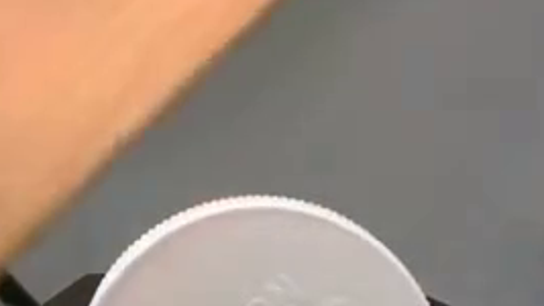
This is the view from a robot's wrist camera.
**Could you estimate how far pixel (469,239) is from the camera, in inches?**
13.5 in

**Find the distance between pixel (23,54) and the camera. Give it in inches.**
6.8 in

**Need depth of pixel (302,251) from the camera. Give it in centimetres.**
7.7 cm

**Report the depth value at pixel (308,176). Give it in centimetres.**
33.3 cm

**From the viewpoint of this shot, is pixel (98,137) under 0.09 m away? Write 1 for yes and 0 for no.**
0

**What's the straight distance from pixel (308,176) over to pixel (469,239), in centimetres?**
8.6 cm

